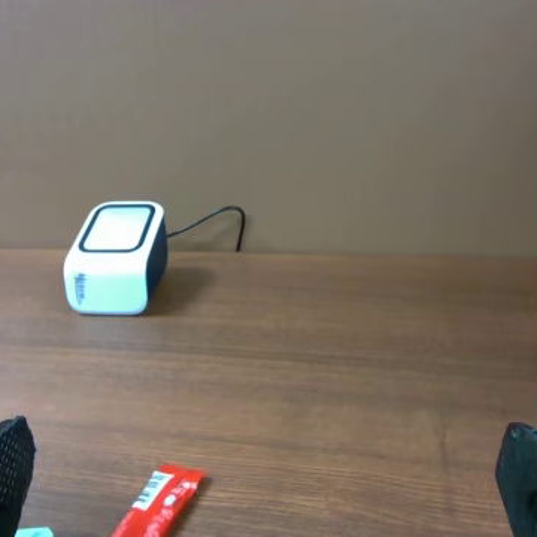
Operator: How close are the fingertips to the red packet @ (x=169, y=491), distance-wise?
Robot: ~23.5 cm
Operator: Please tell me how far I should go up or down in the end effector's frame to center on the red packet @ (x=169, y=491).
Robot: down 17.9 cm
